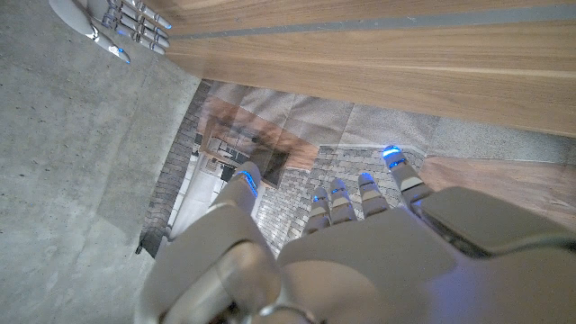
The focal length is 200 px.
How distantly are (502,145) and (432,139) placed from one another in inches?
4.99

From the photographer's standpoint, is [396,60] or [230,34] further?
[230,34]

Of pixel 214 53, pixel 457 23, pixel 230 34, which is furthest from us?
pixel 214 53

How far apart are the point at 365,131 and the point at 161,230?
0.980 metres

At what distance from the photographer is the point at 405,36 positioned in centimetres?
30.9

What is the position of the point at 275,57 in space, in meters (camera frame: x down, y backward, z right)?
(-0.275, -0.520, -0.034)

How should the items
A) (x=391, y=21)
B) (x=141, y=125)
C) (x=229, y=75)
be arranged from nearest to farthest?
1. (x=391, y=21)
2. (x=229, y=75)
3. (x=141, y=125)

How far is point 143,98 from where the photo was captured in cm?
87.3

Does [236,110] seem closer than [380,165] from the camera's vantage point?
No

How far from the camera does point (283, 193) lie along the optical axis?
678 millimetres

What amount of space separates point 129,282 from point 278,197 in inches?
39.56

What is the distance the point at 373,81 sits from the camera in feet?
1.473

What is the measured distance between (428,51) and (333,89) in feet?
0.858

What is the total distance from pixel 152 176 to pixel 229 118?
1.697 feet

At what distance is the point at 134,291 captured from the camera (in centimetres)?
110.1

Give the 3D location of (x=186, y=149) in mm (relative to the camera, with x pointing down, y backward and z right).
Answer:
(-97, -949, -487)

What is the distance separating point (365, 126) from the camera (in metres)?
0.585

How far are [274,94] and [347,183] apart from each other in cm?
41.2

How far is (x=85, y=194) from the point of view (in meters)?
0.811

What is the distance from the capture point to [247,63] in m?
0.623

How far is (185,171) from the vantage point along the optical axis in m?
0.942

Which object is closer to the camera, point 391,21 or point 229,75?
point 391,21

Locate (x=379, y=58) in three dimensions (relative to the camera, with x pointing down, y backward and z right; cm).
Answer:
(-19.6, -37.6, 17.0)
